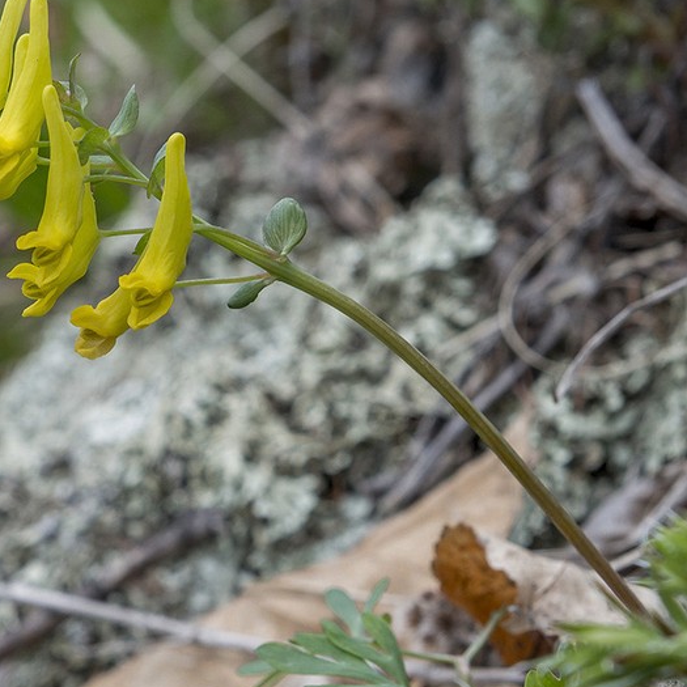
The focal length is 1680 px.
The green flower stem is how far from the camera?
243 millimetres
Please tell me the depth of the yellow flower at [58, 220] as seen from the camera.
251 millimetres
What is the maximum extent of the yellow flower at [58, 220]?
33 millimetres
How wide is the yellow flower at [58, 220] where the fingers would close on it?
8 millimetres
